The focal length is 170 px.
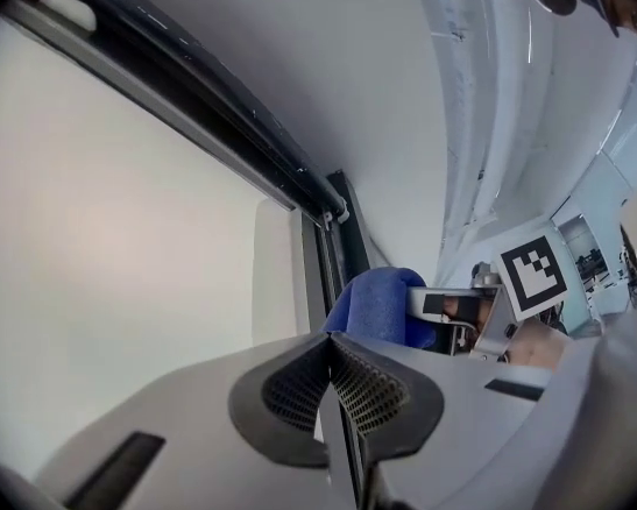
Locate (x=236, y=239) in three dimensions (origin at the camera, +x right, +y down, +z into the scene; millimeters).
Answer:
(-104, -19, 214)

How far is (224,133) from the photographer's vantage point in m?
0.13

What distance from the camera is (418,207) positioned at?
0.52m

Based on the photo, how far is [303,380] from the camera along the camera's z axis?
7.9cm

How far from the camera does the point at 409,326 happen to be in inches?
6.51

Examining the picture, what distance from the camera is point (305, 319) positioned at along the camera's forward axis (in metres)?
0.24

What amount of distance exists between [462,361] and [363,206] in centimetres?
49.0

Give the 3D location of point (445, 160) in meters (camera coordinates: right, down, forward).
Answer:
(0.316, -0.236, 0.343)

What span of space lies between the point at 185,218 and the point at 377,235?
0.63 metres

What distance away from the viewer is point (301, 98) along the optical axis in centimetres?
22.7

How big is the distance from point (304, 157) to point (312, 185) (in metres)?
0.04

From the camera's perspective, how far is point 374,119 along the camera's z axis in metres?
0.27

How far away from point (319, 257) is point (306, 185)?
11.0 centimetres

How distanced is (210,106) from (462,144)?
31.83 inches

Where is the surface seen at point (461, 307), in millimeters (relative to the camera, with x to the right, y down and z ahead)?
(135, 52, 135)

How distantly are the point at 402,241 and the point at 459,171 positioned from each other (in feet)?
1.43

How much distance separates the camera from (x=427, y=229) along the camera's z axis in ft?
2.18

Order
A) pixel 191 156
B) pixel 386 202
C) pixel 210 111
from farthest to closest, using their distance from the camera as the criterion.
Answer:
pixel 386 202 > pixel 191 156 > pixel 210 111

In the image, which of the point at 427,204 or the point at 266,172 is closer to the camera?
the point at 266,172

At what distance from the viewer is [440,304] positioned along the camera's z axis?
14.6 centimetres

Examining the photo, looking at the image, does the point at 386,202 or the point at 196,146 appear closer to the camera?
the point at 196,146

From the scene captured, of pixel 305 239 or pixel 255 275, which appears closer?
pixel 255 275

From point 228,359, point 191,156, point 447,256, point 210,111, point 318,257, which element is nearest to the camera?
point 228,359
